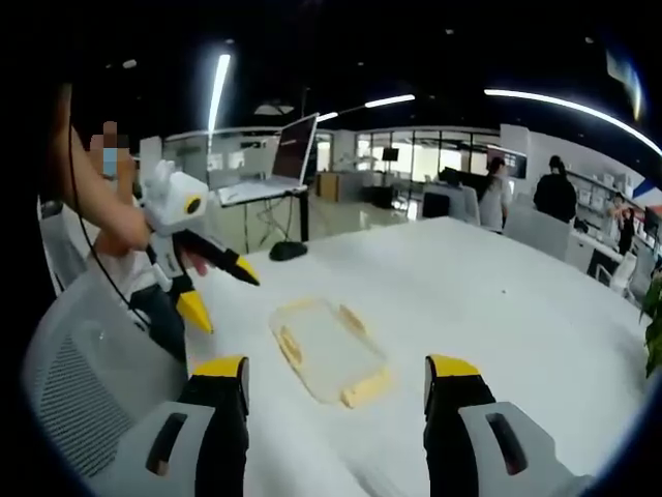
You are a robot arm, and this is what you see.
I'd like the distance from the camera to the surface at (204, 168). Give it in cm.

Measured from the camera, the surface at (204, 168) is 443.4 centimeters away.

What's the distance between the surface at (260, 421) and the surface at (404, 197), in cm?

As the crow flies, the surface at (260, 421) to the surface at (404, 197) is 519.9 centimeters.

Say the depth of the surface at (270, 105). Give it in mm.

The camera is separated from the surface at (270, 105) by 4149 millimeters.

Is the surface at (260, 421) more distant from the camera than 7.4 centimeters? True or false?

True

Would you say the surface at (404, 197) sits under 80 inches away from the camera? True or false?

False

